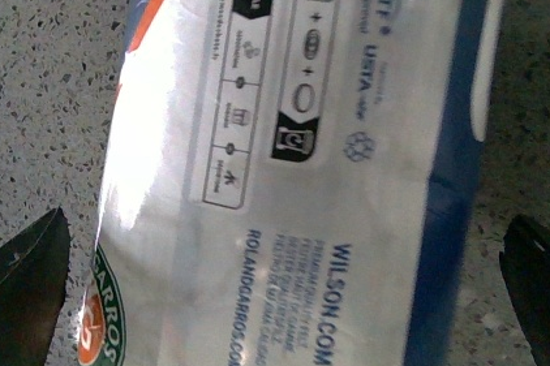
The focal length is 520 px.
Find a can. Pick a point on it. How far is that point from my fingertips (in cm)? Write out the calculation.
Where the fingertips would meet: pixel (275, 227), depth ≈ 10.0 cm
Can: pixel (296, 133), depth ≈ 7.1 cm
Ahead = object depth − fingertip depth = 7.1 − 10.0 = -2.9 cm
Right of the fingertips ≈ 0.1 cm
Down from the fingertips ≈ -1.9 cm
Total distance = √(ahead² + right² + down²) = √((-2.9)² + 0.1² + (-1.9)²) = 3.5 cm
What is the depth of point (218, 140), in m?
0.07
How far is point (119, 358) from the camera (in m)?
0.08
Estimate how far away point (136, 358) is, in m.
0.08
